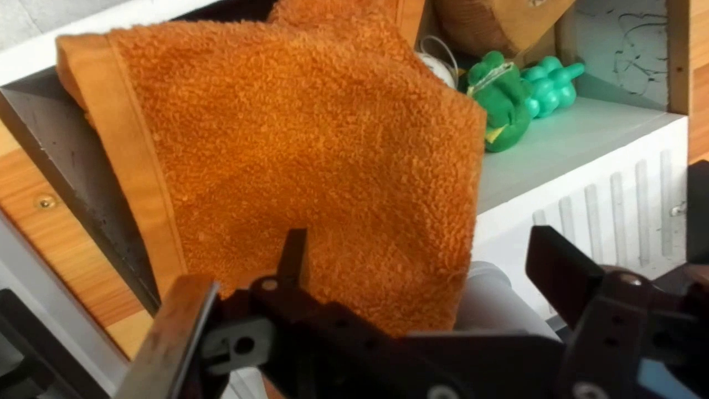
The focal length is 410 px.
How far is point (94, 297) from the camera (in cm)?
18.6
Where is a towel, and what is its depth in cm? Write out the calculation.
Location: (311, 143)
Edge pixels: (112, 167), (481, 167)
Size in the image = 481 - 112 = 369 px
Real size: about 13.8 cm
Depth = focal length * real size / size in the image = 410 * 13.8 / 369 = 15.3 cm
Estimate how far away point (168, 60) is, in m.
0.144
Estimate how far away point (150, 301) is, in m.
0.202
